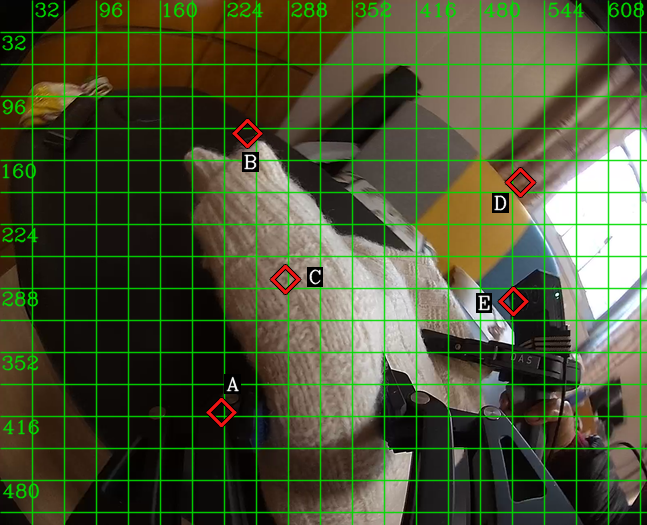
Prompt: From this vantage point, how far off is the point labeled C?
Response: 0.090 m, roughly.

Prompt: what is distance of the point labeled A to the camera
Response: Estimated at 0.071 m.

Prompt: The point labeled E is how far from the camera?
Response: The depth is 0.250 m.

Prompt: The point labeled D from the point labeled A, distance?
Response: Just about 1.375 m.

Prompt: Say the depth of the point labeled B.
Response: Roughly 0.427 m.

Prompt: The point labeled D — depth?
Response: That's 0.849 m.

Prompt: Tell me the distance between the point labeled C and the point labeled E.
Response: I'd say 0.304 m.

